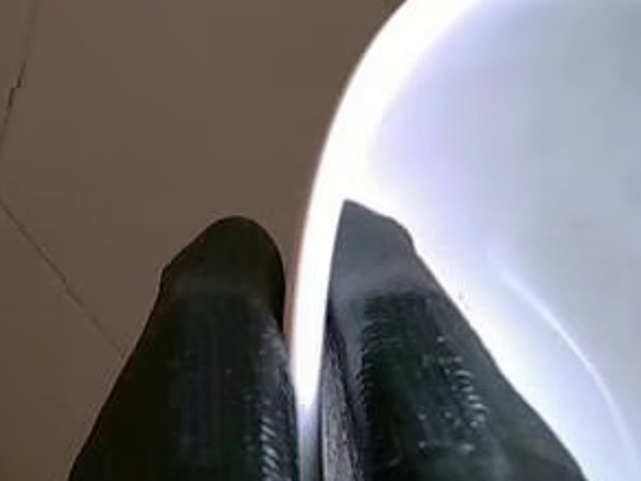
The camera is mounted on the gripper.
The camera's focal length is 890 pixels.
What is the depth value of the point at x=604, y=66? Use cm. About 13.9 centimeters.
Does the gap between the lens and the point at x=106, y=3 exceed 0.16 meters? Yes.
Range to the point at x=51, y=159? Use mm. Approximately 476 millimeters.
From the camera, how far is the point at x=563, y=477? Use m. Approximately 0.065 meters.
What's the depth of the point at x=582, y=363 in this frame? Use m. The depth is 0.162 meters.
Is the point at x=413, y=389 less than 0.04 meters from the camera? No.
